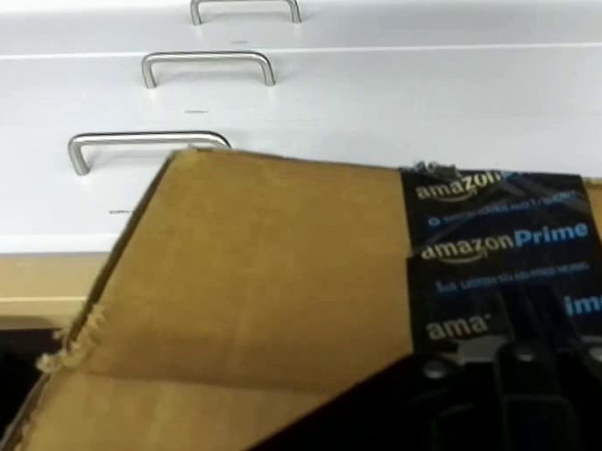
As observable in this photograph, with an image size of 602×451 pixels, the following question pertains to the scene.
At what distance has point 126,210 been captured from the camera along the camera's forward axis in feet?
1.42

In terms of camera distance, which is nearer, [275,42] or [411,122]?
[411,122]

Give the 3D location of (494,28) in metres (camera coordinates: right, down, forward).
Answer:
(0.190, -0.194, 0.624)

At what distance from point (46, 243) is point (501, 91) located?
0.35 metres

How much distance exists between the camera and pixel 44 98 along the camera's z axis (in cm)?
59.2

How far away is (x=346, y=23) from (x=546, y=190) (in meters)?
0.48

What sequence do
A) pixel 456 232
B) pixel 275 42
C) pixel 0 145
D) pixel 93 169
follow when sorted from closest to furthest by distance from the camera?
pixel 456 232
pixel 93 169
pixel 0 145
pixel 275 42

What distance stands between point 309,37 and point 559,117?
27.8 cm

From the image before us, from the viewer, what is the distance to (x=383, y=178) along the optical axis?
0.24 meters

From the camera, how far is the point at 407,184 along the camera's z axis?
24.1cm

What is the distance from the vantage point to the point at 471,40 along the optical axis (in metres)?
0.60

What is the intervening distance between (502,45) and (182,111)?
0.29 m

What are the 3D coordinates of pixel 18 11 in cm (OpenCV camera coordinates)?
(-30.8, -23.7, 79.9)

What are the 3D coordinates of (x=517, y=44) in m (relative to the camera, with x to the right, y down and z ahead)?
(0.202, -0.170, 0.590)

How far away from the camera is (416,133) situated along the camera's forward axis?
0.47m

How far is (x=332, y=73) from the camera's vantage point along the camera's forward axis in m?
0.57

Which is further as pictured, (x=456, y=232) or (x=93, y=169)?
(x=93, y=169)

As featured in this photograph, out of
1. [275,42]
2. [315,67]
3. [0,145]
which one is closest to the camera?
[0,145]

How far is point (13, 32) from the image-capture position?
74.1 centimetres

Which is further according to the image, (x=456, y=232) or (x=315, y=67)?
(x=315, y=67)

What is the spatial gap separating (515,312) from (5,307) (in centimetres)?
32.1

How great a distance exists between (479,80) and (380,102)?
91mm

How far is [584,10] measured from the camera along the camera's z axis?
2.120 ft
